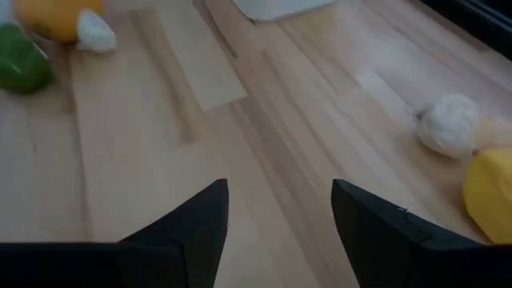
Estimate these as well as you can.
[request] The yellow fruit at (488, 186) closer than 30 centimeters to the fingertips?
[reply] yep
